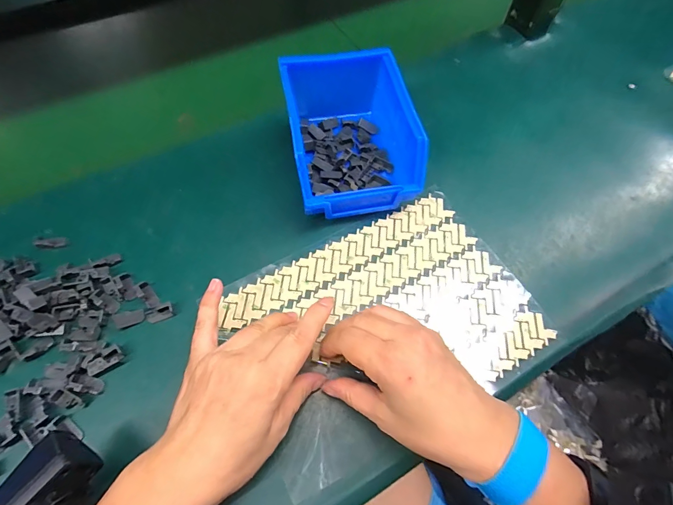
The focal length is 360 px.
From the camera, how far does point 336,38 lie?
1.599 feet

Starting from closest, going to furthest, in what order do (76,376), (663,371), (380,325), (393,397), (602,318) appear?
(393,397) → (380,325) → (76,376) → (602,318) → (663,371)

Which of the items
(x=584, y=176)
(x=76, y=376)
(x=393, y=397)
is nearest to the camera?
(x=393, y=397)

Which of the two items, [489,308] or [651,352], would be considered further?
[651,352]

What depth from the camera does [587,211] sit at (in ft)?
1.209

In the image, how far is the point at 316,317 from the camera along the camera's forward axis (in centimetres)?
24.9

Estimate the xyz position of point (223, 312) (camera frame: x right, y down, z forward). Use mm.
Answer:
(-92, 49, 299)

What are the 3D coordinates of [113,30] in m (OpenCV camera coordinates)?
(-0.315, -0.313, 0.515)

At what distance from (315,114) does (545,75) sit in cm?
29.9

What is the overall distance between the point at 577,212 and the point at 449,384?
262 millimetres

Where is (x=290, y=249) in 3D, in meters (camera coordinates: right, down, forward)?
(-0.042, -0.003, 0.328)

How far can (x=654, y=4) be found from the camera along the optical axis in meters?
0.556

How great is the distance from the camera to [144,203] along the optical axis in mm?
344

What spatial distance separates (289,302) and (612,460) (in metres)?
0.627

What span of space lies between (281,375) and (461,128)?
1.086 ft

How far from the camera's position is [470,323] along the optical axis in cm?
30.4

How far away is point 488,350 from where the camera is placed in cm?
29.1

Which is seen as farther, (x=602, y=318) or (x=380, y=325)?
(x=602, y=318)

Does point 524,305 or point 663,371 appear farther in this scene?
point 663,371

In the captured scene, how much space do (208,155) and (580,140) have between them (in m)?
0.409

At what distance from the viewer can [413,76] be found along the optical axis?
0.432 meters

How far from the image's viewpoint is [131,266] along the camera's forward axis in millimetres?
311

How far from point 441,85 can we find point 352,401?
369 millimetres
